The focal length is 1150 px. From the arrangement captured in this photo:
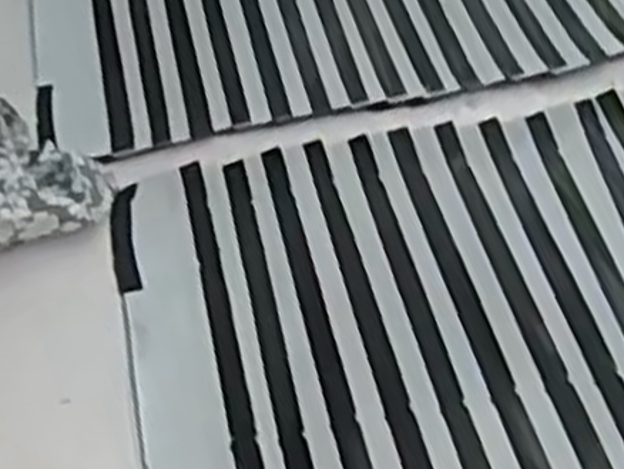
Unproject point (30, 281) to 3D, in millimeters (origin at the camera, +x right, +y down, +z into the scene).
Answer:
(-97, 16, 408)

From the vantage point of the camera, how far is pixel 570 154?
428 mm

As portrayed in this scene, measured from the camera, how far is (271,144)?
44.1 cm

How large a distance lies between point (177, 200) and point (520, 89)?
141 millimetres

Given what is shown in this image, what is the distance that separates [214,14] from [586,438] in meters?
0.366

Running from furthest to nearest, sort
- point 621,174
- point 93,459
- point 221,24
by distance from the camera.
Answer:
point 221,24, point 621,174, point 93,459

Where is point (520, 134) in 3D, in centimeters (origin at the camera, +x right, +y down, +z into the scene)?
(8.0, -3.8, 43.6)

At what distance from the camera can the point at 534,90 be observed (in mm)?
449

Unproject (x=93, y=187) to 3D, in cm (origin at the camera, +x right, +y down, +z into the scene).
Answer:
(-7.9, -1.7, 42.4)

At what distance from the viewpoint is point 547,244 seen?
15.80 inches

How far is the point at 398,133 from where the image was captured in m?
0.439

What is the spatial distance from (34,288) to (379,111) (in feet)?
0.482

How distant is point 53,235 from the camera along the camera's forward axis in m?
0.415

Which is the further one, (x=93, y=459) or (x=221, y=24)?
(x=221, y=24)

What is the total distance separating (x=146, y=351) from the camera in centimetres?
37.9

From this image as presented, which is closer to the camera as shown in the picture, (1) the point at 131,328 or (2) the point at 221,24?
(1) the point at 131,328

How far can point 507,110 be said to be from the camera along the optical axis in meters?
0.444

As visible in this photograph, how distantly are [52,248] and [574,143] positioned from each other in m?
0.196

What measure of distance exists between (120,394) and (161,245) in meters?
0.066

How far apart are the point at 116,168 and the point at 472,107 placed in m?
0.139

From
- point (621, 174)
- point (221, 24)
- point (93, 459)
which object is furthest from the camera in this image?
point (221, 24)

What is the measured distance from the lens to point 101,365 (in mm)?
379

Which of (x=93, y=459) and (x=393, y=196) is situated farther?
(x=393, y=196)
